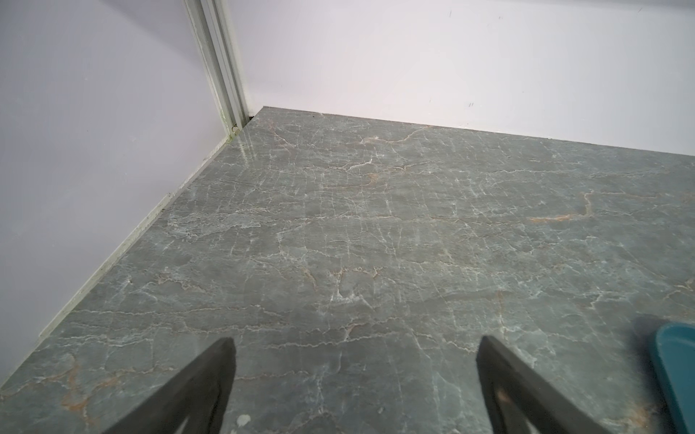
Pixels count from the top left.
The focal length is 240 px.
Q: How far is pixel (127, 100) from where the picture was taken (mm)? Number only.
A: 269
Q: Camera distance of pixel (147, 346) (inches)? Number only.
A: 6.9
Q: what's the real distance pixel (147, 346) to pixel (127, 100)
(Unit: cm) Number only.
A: 24.8
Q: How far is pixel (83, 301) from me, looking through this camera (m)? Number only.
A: 0.197
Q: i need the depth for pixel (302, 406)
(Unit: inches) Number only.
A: 6.1
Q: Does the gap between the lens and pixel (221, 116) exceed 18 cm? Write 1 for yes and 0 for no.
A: 1
